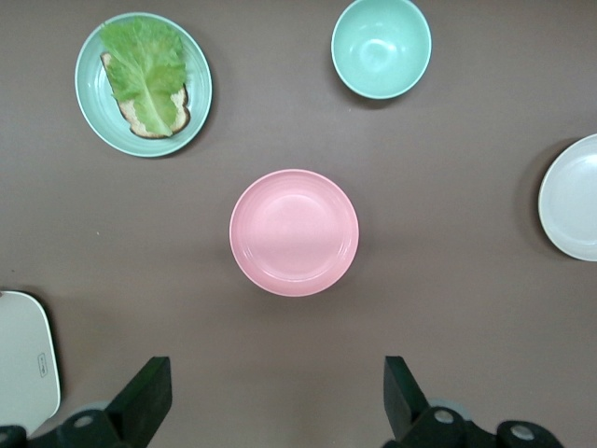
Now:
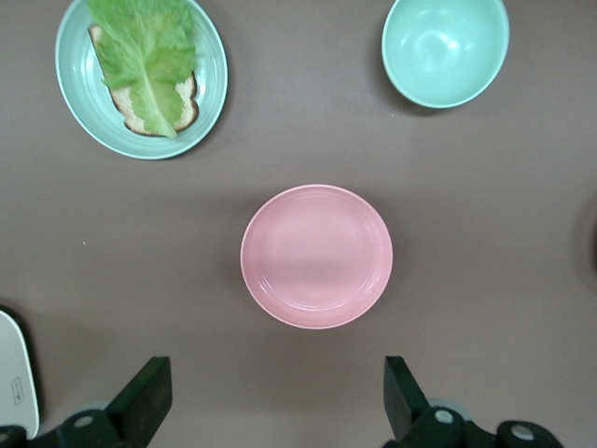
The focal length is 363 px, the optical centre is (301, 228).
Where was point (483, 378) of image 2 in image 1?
[452, 337]
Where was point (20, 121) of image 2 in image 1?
[45, 133]
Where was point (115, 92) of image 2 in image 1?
[122, 104]
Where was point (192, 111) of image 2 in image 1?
[185, 116]
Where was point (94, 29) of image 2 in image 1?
[105, 56]
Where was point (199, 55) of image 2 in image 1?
[188, 71]
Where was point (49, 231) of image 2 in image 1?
[69, 224]
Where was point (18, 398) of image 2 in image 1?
[43, 371]
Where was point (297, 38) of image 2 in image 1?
[266, 53]
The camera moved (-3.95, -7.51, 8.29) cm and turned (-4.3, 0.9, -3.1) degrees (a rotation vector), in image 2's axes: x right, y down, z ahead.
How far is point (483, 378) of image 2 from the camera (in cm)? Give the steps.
Match in image 1: (452, 337)
Lens distortion: small
Corrected for the turn = (452, 337) rotated by (4.3, -0.9, 3.1) degrees = (437, 315)
Disparity in y = 315 − 378 = -63 px
Pixels from centre = 315 − 228 = 87 px
Depth = (focal length × move down − pixels from centre × move ahead) / disparity = (363 × (-7.51) − 87 × 8.29) / (-63) = (-2726.13 − 721.23) / (-63) = -3447.36 / (-63) = 54.7 cm
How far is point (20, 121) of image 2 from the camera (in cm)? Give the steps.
Match in image 1: (45, 133)
Lens distortion: small
Corrected for the turn = (45, 133) rotated by (4.3, -0.9, 3.1) degrees = (36, 87)
Disparity in y = 87 − 121 = -34 px
Pixels from centre = 87 − 228 = -141 px
Depth = (focal length × move down − pixels from centre × move ahead) / disparity = (363 × (-7.51) − (-141) × 8.29) / (-34) = (-2726.13 − (-1168.89)) / (-34) = -1557.24 / (-34) = 45.8 cm
